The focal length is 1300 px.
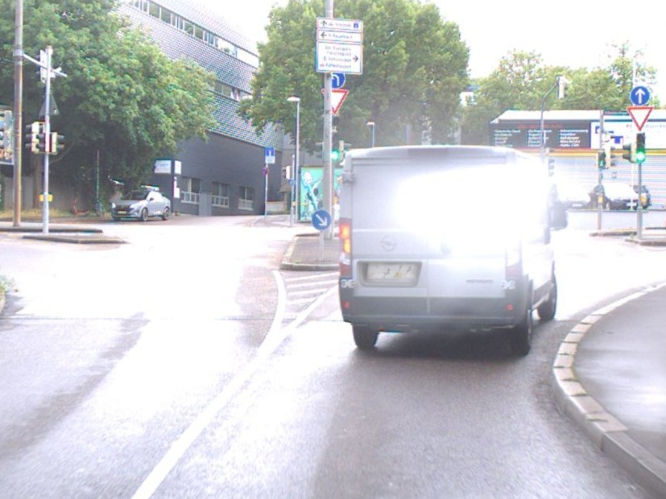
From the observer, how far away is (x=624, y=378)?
37.7 ft

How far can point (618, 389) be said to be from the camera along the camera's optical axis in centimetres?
1087

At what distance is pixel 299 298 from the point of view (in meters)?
20.3

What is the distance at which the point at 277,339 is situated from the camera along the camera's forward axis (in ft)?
51.5

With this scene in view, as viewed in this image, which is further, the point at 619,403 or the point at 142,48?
the point at 142,48

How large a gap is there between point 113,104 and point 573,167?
94.9 ft

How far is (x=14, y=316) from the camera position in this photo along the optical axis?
17858mm

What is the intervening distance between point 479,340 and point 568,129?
67.5 m

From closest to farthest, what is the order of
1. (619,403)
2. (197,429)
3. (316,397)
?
(197,429) → (619,403) → (316,397)

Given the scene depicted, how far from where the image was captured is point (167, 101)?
72.4m

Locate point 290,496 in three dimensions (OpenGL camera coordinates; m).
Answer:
(-0.24, -1.34, -7.41)

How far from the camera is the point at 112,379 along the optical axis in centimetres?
1223

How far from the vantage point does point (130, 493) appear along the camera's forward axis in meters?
7.43

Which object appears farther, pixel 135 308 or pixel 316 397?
pixel 135 308

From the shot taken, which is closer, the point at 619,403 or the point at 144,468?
the point at 144,468

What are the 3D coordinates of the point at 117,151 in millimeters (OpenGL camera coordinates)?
(-12930, 5578, -77998)

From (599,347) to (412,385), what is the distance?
2641mm

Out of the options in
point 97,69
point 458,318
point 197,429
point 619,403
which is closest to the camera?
point 197,429

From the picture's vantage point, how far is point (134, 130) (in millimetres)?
69879

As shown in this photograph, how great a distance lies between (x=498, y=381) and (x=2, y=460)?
5602mm

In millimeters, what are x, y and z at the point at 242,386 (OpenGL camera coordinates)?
(-814, -1177, -11732)

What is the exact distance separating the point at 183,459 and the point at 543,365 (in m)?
5.81

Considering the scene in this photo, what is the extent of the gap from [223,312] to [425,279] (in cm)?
556
